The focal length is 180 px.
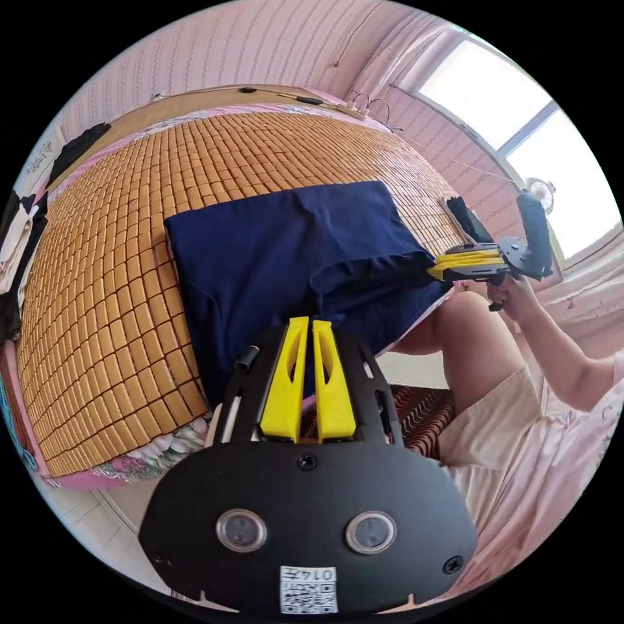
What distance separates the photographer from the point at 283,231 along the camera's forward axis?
29.1 cm

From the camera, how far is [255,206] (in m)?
0.29

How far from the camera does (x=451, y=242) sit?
0.49m

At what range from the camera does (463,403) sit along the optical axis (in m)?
0.31

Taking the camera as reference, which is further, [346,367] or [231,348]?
[231,348]

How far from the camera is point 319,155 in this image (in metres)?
0.41

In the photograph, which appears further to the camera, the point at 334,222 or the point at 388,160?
the point at 388,160

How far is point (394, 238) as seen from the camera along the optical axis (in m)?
0.36

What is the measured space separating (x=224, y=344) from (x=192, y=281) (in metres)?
0.10

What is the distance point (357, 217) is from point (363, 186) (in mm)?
122

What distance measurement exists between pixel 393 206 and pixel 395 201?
99 millimetres

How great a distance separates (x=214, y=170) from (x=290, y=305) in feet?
1.23

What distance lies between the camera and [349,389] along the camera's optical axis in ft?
0.25

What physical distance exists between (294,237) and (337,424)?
294mm

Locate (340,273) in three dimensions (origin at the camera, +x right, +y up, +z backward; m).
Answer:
(0.044, 0.074, -0.298)

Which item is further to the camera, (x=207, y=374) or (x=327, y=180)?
(x=327, y=180)

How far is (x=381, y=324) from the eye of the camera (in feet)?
1.00

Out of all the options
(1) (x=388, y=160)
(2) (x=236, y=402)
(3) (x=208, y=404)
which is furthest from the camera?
(1) (x=388, y=160)

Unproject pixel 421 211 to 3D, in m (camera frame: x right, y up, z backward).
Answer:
(0.348, 0.346, -0.478)

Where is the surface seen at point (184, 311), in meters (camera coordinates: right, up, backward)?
(-0.178, 0.010, -0.216)

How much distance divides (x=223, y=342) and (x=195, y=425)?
4.73 inches

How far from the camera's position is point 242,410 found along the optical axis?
0.06 metres

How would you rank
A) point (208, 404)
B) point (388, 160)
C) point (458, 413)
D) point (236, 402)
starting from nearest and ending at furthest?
point (236, 402), point (208, 404), point (458, 413), point (388, 160)
